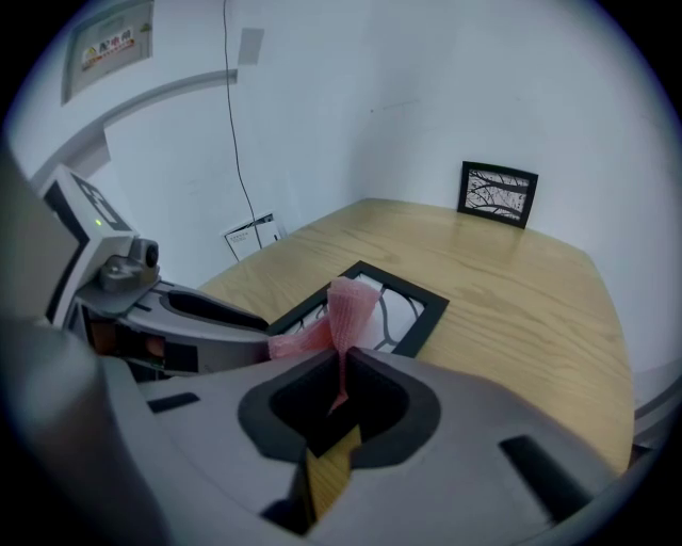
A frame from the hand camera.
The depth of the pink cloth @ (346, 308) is 4.2 inches.
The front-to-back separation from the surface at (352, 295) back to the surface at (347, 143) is 12.0 inches.
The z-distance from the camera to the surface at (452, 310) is 5.2 inches.
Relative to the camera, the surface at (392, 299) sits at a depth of 5.9 inches.
